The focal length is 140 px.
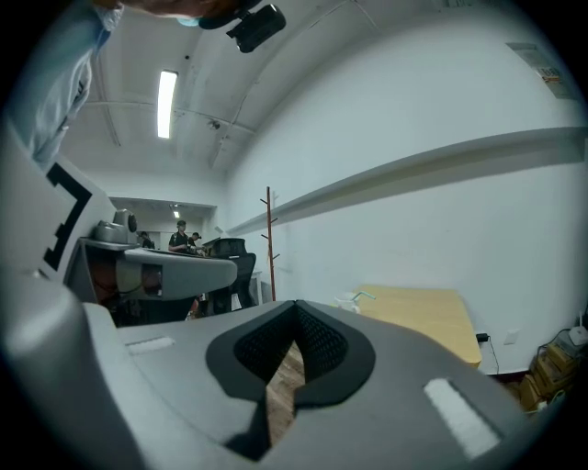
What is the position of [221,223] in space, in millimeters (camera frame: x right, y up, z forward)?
(-1787, 234, 3150)

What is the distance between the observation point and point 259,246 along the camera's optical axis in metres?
1.999

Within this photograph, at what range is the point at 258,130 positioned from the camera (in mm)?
2020

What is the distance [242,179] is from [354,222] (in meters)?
2.166

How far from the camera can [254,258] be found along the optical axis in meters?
1.311

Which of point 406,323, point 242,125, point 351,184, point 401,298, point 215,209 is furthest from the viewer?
point 215,209

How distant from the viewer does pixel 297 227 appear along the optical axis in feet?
4.656

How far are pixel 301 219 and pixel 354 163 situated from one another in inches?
28.41

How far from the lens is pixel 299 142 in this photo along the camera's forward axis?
3.980ft

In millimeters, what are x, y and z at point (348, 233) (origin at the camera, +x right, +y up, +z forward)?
(401, -4, 997)

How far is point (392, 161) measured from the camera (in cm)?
62.3

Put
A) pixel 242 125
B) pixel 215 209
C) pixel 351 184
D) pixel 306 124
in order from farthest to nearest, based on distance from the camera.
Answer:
pixel 215 209 > pixel 242 125 > pixel 306 124 > pixel 351 184

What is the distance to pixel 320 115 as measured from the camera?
102.4 centimetres

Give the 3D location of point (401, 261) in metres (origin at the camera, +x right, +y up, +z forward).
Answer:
(0.649, -0.172, 0.720)

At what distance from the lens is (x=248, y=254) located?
4.104 ft

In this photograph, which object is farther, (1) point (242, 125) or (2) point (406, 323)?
(1) point (242, 125)

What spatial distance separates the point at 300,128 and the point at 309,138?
221 mm

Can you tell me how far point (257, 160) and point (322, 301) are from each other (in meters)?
2.042

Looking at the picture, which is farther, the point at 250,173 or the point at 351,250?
the point at 250,173

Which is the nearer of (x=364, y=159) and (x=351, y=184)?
(x=364, y=159)

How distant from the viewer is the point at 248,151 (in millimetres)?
2252

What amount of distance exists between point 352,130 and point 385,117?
9.58 inches

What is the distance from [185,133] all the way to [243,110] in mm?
1472
